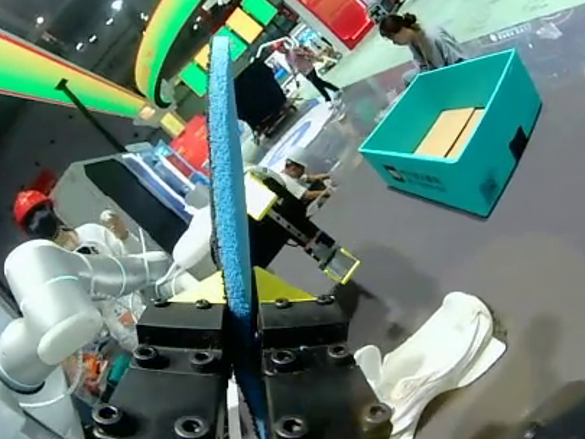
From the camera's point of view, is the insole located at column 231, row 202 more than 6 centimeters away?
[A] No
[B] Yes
[B]
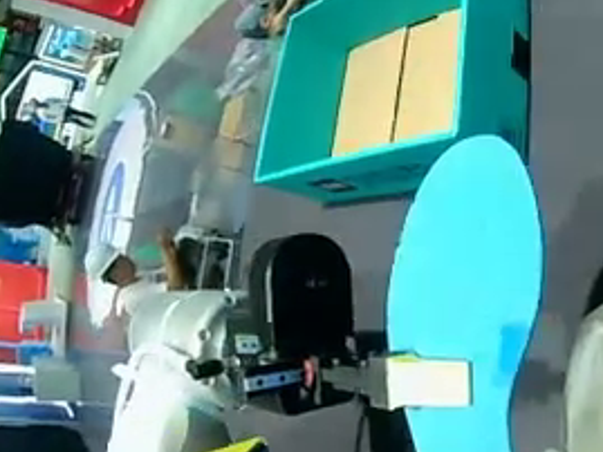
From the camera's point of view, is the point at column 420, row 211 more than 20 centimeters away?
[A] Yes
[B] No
[A]
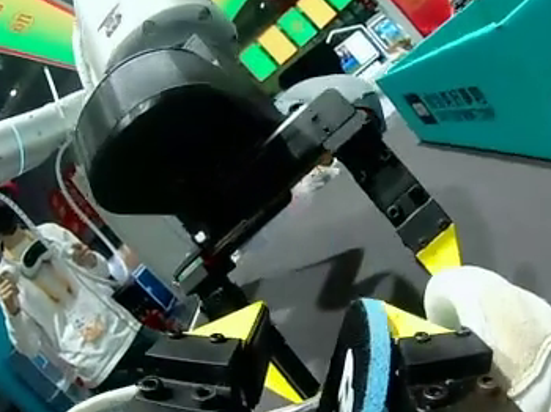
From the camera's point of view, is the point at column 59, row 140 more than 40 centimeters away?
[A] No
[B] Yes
[B]
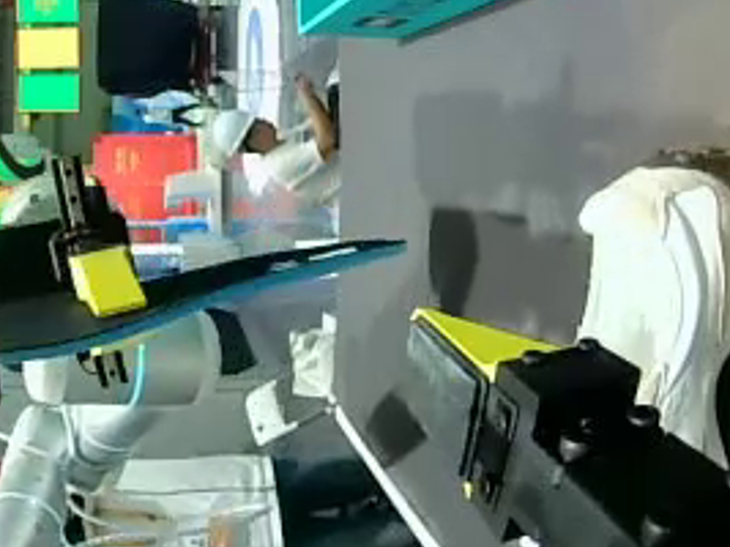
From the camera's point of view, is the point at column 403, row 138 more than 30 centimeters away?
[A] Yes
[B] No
[A]
